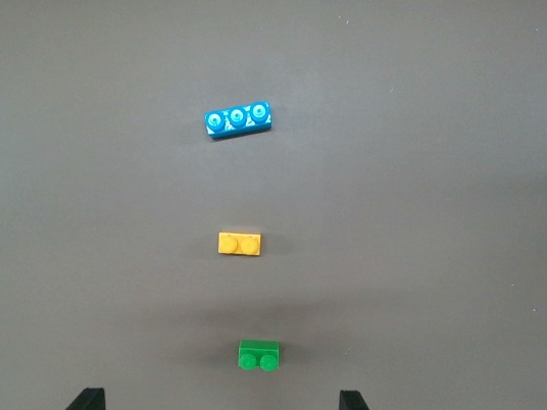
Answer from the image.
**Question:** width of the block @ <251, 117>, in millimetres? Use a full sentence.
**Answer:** From the image, the width of the block @ <251, 117> is estimated at 37 millimetres.

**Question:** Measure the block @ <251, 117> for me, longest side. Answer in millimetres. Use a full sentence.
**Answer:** The real-world length of the block @ <251, 117> comes to approximately 93 millimetres.

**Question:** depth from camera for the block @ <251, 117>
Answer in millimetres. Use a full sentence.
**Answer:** Seen from the camera, the block @ <251, 117> lies at a depth of 567 millimetres.

